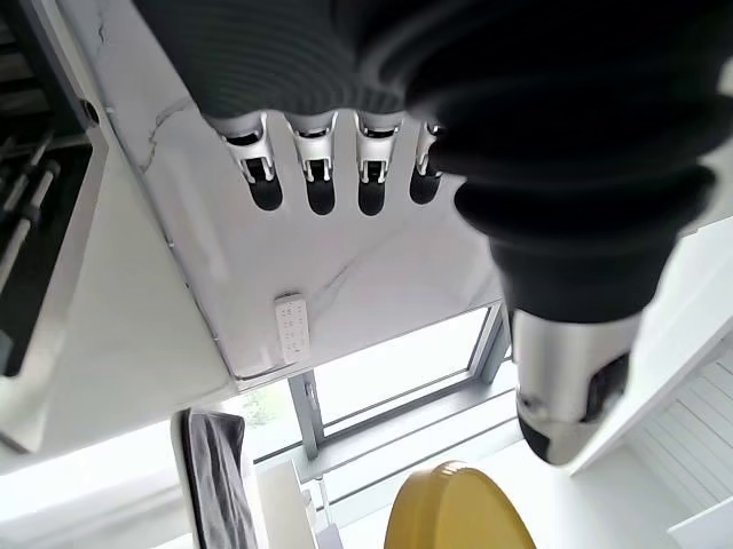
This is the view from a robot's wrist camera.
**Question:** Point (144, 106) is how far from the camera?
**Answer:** Point (144, 106) sits about 18.9 inches away.

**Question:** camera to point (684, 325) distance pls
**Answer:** About 72.0 inches from the camera.

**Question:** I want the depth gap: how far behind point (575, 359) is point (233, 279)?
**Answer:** Approximately 25.5 inches.

